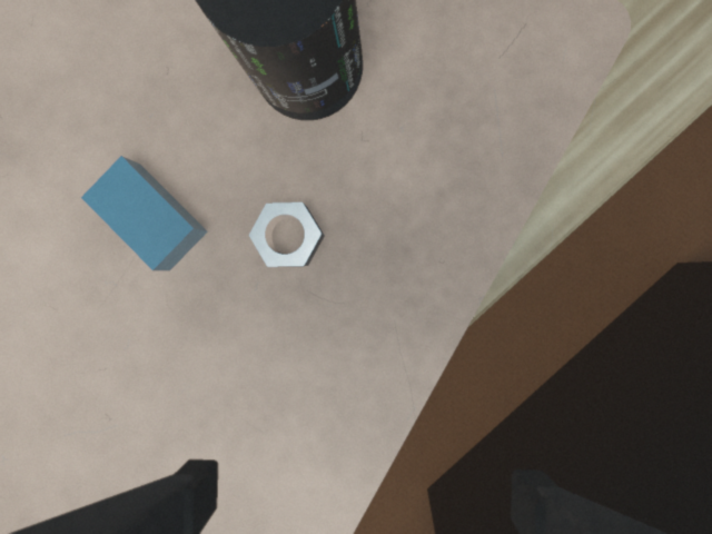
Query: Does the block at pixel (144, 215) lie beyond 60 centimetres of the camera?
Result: nope
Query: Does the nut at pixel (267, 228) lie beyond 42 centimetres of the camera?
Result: nope
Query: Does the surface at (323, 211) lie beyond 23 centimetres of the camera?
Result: yep
